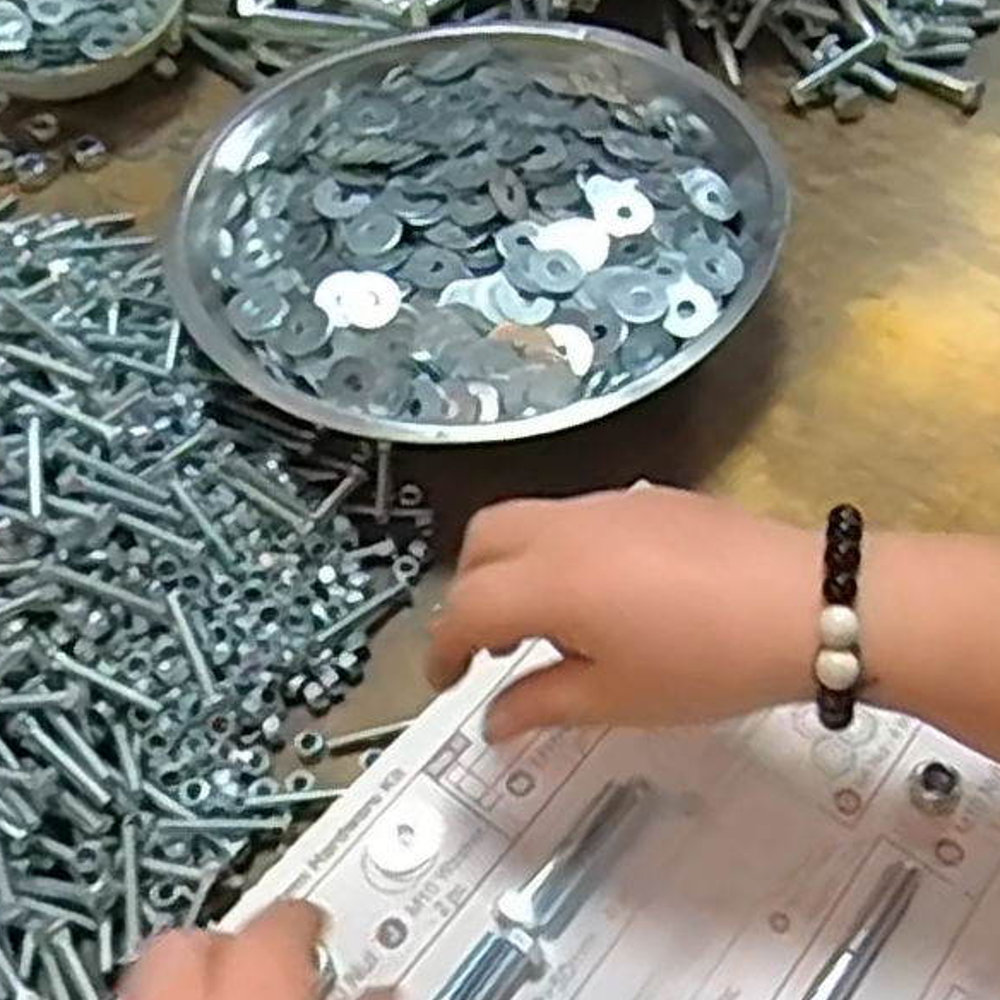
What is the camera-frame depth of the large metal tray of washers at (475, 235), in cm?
55.5
